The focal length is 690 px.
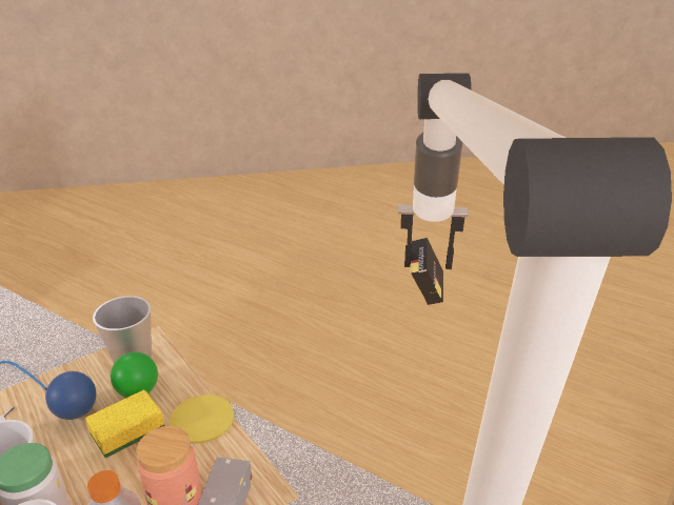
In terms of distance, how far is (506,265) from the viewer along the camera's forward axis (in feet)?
8.336

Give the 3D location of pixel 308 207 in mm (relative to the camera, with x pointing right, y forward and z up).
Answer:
(-123, 2947, 190)

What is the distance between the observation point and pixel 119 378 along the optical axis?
969 millimetres

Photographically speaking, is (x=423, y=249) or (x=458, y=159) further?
(x=423, y=249)

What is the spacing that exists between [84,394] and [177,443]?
24.0 centimetres

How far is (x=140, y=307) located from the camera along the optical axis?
1073mm

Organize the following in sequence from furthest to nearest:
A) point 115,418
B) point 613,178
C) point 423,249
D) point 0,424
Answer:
point 423,249
point 115,418
point 0,424
point 613,178

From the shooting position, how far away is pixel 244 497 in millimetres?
847

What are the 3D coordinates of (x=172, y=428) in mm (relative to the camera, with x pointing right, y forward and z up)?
(-189, 796, -203)

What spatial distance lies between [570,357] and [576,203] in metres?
0.124

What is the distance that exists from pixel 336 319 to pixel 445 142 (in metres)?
1.444

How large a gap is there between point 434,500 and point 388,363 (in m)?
0.504

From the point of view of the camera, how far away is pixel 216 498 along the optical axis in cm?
81.2

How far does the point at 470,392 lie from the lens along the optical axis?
1.992 metres

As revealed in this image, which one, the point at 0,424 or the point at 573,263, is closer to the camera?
the point at 573,263

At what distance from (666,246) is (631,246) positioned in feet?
8.408

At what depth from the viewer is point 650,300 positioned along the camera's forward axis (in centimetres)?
234.3

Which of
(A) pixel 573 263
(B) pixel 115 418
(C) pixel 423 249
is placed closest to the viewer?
(A) pixel 573 263

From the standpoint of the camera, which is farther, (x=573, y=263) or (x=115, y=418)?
(x=115, y=418)

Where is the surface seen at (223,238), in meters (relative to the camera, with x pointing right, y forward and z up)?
(-0.449, 2.750, 0.056)

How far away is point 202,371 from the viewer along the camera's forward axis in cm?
209.3

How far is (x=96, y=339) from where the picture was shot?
1.124 m

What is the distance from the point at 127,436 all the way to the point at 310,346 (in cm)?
127.5
